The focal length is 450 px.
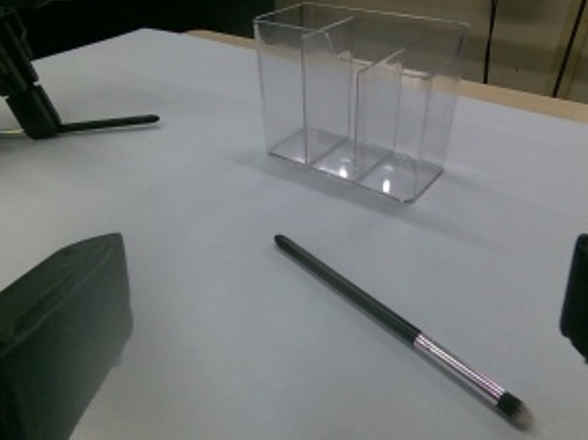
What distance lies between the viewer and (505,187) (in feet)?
0.979

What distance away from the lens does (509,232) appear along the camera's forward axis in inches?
10.28

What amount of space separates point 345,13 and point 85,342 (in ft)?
0.971

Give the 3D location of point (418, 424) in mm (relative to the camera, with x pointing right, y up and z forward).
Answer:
(49, -80, 172)

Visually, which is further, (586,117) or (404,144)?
(586,117)

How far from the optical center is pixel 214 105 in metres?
0.434

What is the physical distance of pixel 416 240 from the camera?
26.0cm

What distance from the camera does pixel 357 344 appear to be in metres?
0.204

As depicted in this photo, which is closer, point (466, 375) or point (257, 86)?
point (466, 375)

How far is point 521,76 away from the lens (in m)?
1.343

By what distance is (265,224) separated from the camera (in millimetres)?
279

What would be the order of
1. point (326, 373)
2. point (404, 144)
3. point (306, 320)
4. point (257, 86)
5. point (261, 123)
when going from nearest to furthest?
1. point (326, 373)
2. point (306, 320)
3. point (404, 144)
4. point (261, 123)
5. point (257, 86)

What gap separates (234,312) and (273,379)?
44 millimetres

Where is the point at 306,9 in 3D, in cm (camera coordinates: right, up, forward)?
(0.9, 15.3, 32.0)

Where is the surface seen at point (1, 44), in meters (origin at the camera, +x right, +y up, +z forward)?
(-0.225, 0.136, 0.345)

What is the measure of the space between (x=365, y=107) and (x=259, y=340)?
151mm

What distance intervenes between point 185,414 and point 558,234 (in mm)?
225

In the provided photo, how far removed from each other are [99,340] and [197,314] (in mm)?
151

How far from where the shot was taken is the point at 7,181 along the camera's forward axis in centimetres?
33.6

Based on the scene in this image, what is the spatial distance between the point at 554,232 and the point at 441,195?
0.070 meters

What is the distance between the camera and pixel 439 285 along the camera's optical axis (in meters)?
0.230

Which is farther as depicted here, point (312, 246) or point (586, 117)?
point (586, 117)

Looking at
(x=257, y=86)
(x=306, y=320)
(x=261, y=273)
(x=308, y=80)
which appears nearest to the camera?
(x=306, y=320)
